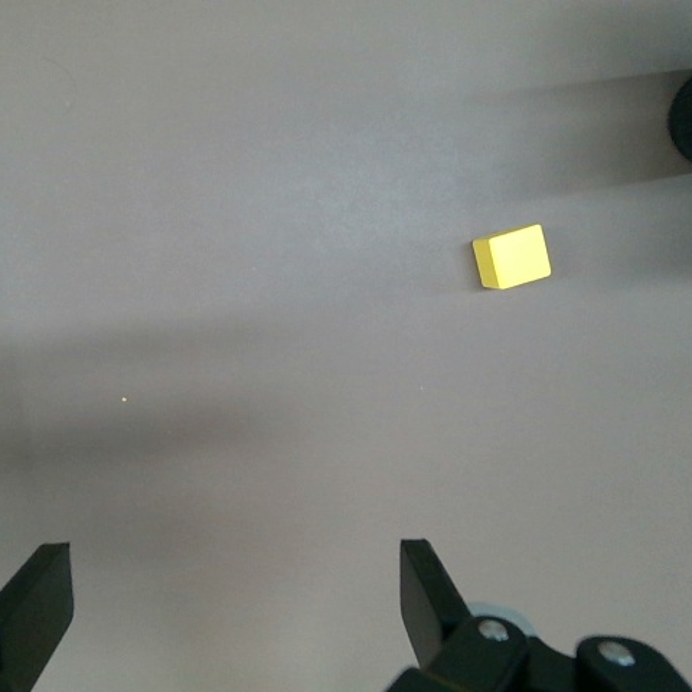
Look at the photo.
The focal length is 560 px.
* **claw alignment to the yellow block near (509, 255):** 9.2 inches right / 4.1 inches up
* **the yellow block near (509, 255) forward distance from tips along the gripper's axis:** 14.3 inches
